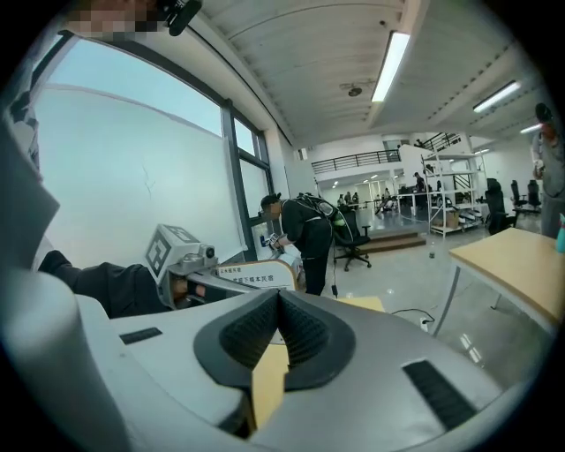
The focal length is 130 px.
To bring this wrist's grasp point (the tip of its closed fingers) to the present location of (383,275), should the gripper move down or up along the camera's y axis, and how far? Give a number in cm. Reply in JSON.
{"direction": "down", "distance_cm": 63.4}

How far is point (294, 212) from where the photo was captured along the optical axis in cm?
123.2

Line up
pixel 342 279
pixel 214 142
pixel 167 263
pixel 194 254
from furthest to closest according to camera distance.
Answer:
pixel 342 279
pixel 214 142
pixel 194 254
pixel 167 263

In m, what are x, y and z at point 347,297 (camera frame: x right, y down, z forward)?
(0.818, 0.841, 1.385)

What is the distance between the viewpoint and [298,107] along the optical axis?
6.108 ft

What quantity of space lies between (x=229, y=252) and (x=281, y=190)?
1341mm

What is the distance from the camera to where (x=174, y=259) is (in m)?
0.146

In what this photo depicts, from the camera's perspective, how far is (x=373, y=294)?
1276 millimetres

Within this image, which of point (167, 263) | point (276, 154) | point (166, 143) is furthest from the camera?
point (276, 154)

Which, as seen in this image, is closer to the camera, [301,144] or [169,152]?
[169,152]

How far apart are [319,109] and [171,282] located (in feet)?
9.909

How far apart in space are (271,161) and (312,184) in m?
0.782

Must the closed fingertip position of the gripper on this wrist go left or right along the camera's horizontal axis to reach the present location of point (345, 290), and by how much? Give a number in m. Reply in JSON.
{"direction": "right", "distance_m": 0.856}

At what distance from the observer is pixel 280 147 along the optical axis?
2021 mm

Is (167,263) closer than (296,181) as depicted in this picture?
Yes

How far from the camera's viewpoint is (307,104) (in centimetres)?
180.2

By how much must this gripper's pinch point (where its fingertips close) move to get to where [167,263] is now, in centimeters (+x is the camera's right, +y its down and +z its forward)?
(-13.6, -0.6, 3.2)

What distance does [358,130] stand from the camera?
2419mm

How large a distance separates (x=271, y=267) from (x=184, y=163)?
3.597 feet

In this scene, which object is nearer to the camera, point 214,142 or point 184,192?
point 184,192

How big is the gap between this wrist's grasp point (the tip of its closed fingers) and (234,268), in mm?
97

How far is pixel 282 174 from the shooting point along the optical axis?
2.070 metres

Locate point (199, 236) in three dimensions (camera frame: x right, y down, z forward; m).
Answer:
(-0.602, 0.071, 0.918)

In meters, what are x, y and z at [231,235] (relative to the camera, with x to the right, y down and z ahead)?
(-0.464, 0.084, 1.270)

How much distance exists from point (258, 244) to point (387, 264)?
80.57 inches

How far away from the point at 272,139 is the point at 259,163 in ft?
2.021

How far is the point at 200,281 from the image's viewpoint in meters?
0.144
